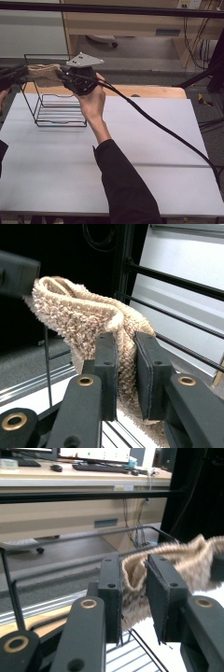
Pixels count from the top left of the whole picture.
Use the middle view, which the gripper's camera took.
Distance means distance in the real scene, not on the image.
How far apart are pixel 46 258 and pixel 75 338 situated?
47.58 inches

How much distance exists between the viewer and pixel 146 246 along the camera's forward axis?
4.805 ft

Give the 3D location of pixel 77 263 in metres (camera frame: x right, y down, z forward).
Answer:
(-0.231, -0.476, 1.326)

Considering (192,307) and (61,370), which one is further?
(61,370)

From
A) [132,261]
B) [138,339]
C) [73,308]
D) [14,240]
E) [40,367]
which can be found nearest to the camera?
[138,339]

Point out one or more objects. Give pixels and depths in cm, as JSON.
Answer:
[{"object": "cloth", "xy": [82, 312], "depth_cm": 12.4}]

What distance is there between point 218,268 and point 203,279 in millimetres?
97

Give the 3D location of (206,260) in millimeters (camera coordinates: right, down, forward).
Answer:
(555, -441, 1196)

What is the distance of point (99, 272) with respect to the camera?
1.468 meters

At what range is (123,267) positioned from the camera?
4.335 ft

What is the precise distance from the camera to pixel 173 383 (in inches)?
2.66

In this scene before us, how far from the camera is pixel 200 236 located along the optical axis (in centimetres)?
118.6

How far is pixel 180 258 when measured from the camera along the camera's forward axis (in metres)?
1.307

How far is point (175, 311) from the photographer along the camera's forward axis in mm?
1461

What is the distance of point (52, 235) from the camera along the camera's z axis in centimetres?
114.2

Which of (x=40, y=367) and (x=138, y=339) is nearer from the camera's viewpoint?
(x=138, y=339)

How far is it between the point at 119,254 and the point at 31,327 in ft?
2.585

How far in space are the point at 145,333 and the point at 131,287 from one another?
159.6 cm
